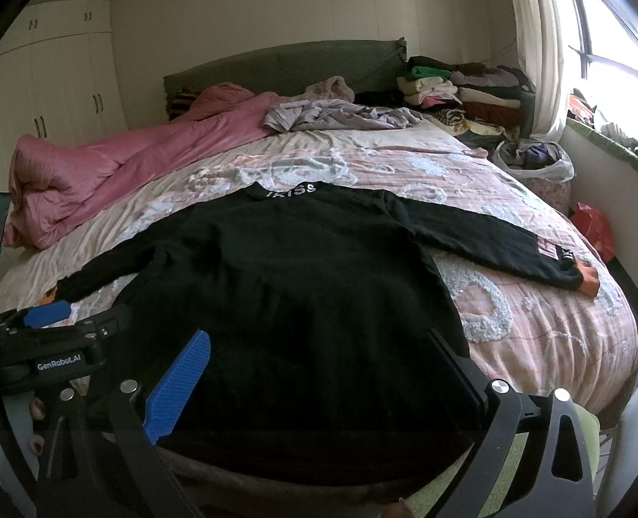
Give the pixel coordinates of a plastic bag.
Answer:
(536, 161)

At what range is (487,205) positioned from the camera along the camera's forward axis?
0.41 meters

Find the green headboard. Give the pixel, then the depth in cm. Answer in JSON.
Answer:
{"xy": [284, 64], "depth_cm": 162.2}

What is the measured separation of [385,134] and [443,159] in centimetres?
35.5

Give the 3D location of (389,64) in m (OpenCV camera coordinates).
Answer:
(0.583, -1.591, 1.613)

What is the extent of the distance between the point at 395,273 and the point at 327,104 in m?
1.11

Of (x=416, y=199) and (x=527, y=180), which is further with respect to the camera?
(x=527, y=180)

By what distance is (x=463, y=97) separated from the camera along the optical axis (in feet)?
4.22

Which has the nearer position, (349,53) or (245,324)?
(245,324)

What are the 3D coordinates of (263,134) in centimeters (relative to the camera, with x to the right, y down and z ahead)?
(-24.2, -55.2, 102.9)

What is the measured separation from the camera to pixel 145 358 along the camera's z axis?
0.22 metres

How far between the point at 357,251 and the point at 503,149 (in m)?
1.56

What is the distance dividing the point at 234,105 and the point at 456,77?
5.207 feet

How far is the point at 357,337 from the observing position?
0.23 m

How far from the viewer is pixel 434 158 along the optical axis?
0.65m

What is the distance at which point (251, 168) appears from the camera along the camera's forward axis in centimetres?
62.9

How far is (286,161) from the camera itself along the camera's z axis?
0.64 metres

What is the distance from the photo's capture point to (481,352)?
203 mm

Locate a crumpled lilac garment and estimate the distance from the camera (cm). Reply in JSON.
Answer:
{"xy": [338, 115], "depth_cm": 100.4}

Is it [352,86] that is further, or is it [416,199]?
[352,86]
